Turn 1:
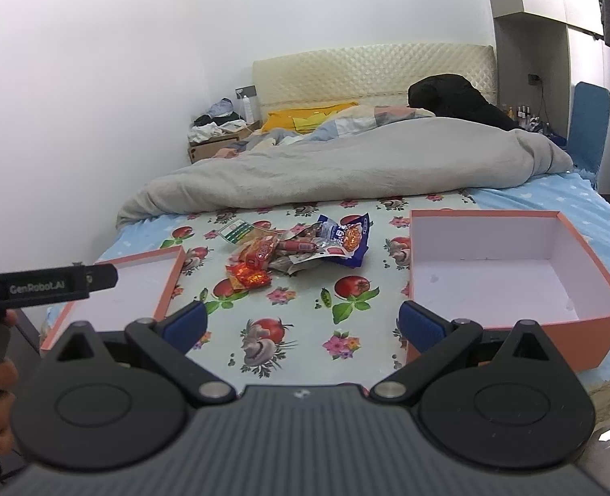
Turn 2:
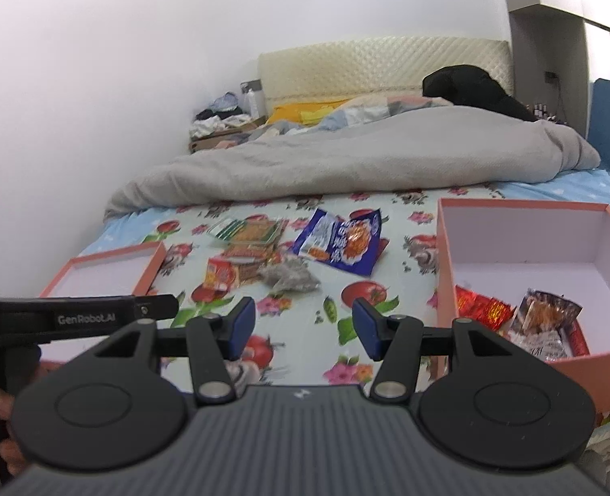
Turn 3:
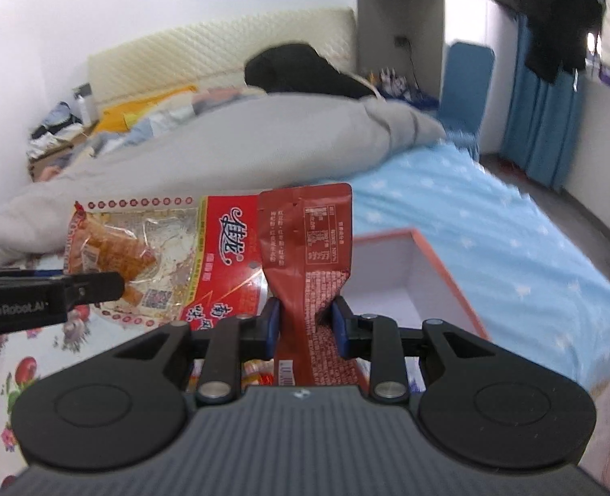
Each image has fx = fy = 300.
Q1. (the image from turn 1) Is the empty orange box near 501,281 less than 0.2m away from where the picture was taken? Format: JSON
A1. {"result": false}

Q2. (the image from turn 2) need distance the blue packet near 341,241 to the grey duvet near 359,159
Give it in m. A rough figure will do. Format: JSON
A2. {"result_m": 0.3}

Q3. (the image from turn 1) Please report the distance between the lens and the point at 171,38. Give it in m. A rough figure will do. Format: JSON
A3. {"result_m": 1.6}

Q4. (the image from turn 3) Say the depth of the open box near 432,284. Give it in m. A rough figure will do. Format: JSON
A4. {"result_m": 0.4}

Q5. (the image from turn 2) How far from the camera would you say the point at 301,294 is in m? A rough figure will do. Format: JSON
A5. {"result_m": 0.5}

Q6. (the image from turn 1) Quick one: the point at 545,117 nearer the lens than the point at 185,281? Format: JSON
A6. {"result": false}

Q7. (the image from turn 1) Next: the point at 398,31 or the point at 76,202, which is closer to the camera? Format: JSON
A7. {"result": "point at 76,202"}

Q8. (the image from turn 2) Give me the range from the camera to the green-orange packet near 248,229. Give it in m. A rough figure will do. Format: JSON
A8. {"result_m": 0.6}

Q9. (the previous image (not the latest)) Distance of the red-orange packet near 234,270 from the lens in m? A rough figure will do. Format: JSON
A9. {"result_m": 0.5}

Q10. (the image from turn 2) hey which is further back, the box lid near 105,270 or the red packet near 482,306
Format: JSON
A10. {"result": "box lid"}

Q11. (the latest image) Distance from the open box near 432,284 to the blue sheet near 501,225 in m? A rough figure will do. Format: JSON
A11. {"result_m": 0.3}

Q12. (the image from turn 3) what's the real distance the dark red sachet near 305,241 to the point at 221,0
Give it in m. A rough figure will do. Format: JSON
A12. {"result_m": 2.0}

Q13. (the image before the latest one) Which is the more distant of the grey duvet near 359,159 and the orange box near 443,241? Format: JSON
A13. {"result": "grey duvet"}

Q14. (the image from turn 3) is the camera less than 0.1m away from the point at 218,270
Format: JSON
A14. {"result": false}

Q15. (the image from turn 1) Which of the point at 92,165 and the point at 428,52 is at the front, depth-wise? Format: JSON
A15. {"result": "point at 92,165"}

